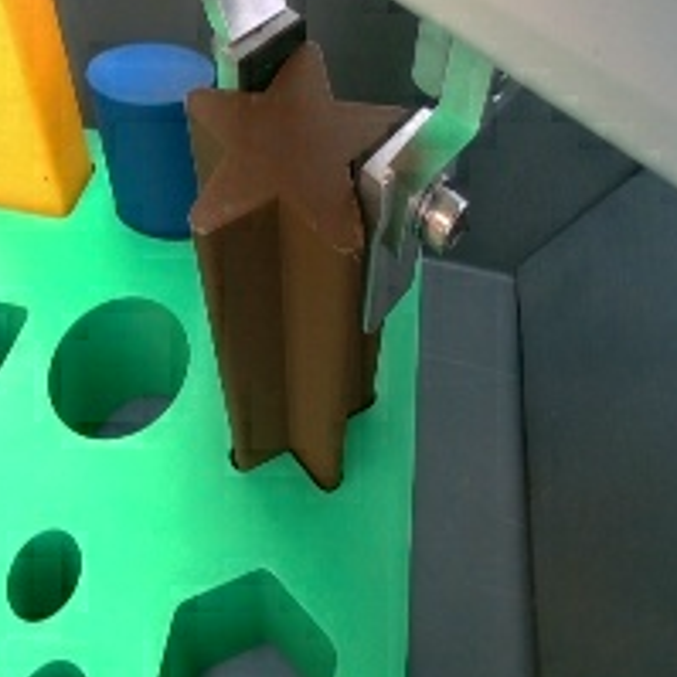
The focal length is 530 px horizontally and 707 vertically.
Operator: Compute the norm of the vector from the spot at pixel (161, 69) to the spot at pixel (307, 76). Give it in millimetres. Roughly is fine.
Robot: approx 87 millimeters
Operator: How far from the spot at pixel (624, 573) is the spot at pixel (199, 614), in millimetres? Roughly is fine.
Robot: About 145 millimeters apart.
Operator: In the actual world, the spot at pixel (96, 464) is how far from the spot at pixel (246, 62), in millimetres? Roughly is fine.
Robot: Somewhere around 109 millimeters.
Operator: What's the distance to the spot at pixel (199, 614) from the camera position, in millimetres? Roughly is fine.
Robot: Estimated at 163 millimeters.
